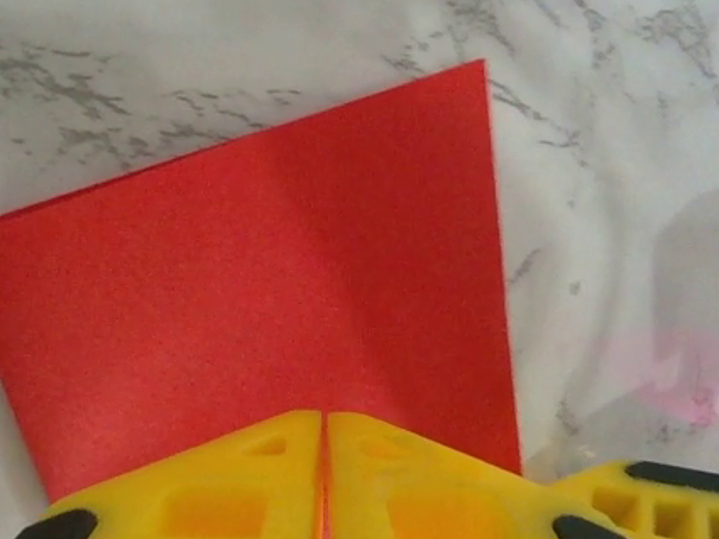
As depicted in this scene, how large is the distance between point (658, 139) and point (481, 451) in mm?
95

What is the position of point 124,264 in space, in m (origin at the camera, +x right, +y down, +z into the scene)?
(-0.032, -0.001, 0.089)

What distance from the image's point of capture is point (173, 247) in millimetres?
93

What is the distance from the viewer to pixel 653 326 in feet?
0.655

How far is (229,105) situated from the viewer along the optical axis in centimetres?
9.5

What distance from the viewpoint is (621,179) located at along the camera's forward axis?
170 millimetres

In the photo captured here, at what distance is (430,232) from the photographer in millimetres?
127

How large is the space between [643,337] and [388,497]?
150mm

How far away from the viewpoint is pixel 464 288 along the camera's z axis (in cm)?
13.8

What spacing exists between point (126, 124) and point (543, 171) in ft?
0.311

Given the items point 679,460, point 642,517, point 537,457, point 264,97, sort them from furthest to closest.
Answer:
point 679,460, point 537,457, point 642,517, point 264,97

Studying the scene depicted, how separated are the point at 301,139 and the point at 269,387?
1.61 inches

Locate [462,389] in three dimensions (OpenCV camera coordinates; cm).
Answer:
(2.2, 2.6, 14.5)

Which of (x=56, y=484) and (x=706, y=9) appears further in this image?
(x=706, y=9)

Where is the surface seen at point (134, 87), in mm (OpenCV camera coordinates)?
(-30, -24, 85)

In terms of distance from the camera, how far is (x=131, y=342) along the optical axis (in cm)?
9.2

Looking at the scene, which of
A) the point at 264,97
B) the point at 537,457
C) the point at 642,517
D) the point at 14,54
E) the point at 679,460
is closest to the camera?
the point at 14,54

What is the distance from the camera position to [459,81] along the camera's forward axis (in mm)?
124

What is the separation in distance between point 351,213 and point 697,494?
4.17 inches

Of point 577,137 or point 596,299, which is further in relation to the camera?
point 596,299

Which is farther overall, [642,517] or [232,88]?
[642,517]

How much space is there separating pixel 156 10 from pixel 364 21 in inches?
1.43

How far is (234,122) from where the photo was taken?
96 millimetres
